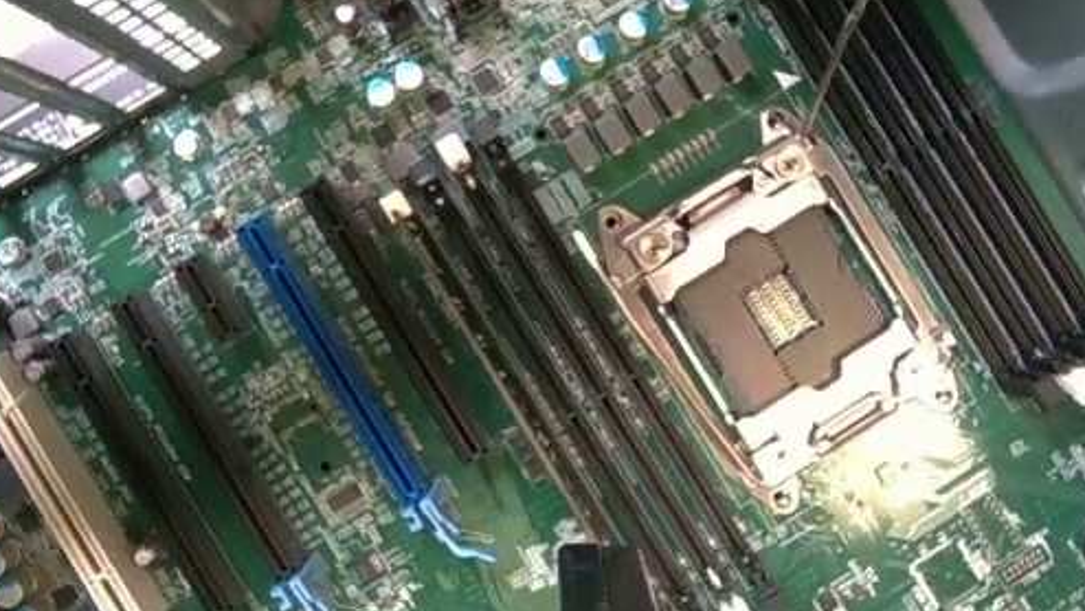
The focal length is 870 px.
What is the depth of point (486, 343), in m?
0.248
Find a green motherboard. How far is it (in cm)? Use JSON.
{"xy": [930, 546], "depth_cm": 25.0}
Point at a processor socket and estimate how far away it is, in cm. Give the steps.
Position in the image: (767, 289)
Edges: (705, 185), (851, 436)
Apparent span = sqrt((851 - 705)^2 + (436 - 185)^2) = 290 px
Real span ≈ 8.3 cm
Distance from the camera = focal length * real span / apparent span = 870 * 8.3 / 290 = 24.9 cm
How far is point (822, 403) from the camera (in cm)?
24.7
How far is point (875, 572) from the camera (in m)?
0.250
